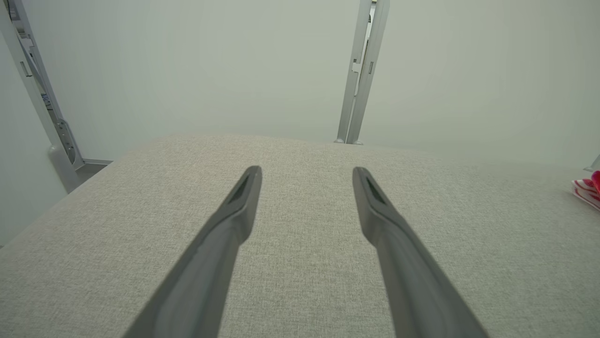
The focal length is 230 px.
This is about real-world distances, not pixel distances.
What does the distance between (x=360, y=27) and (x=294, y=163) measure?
0.499 metres

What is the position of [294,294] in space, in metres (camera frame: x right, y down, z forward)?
(-0.004, 0.118, 0.202)

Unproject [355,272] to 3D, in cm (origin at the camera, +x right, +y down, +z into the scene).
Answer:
(5.5, 10.8, 22.3)

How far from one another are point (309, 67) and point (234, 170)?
0.478m

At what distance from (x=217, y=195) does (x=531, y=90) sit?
0.999 metres

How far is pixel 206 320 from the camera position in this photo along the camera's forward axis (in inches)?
2.23

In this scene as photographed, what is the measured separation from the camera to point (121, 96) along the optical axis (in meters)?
0.748

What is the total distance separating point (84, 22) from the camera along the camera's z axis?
638 millimetres

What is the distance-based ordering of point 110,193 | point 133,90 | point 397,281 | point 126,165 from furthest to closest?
point 133,90 > point 126,165 > point 110,193 > point 397,281

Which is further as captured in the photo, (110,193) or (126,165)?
(126,165)

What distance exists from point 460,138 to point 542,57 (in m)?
0.328

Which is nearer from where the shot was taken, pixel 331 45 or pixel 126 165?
pixel 126 165

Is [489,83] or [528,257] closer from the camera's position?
[528,257]

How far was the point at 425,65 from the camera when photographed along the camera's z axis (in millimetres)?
687

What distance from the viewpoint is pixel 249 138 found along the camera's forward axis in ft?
1.553

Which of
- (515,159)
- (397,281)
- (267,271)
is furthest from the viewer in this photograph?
(515,159)

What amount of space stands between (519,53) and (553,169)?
405 millimetres

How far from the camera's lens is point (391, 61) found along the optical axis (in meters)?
0.684

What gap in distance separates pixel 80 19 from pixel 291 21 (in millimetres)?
621

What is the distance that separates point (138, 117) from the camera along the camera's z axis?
0.786 m

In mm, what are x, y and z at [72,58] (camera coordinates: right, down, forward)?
(-714, -326, 688)

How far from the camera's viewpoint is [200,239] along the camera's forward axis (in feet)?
0.226

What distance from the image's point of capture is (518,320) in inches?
7.61
